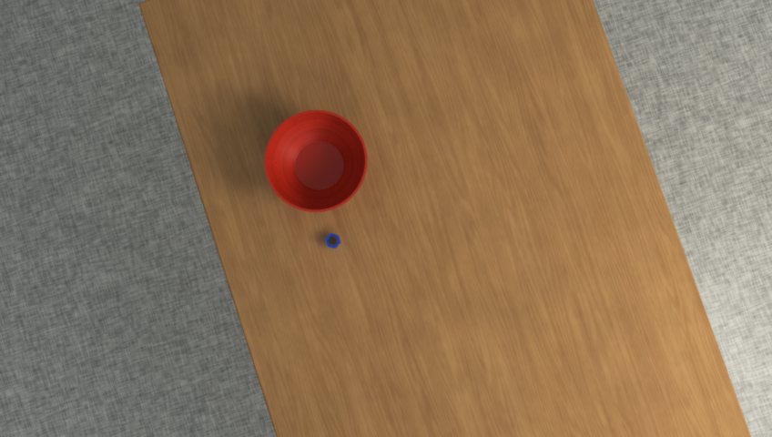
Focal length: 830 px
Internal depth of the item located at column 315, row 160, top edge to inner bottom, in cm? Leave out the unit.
5

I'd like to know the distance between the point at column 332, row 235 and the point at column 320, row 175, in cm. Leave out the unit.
9

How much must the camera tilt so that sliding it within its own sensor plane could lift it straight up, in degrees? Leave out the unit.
86

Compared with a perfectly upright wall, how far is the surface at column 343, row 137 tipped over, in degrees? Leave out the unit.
38

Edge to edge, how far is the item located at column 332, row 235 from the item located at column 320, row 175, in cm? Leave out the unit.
5

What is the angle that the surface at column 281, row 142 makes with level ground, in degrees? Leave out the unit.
56

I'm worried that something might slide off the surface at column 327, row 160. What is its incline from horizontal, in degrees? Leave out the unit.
0

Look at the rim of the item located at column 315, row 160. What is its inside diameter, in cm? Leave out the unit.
13

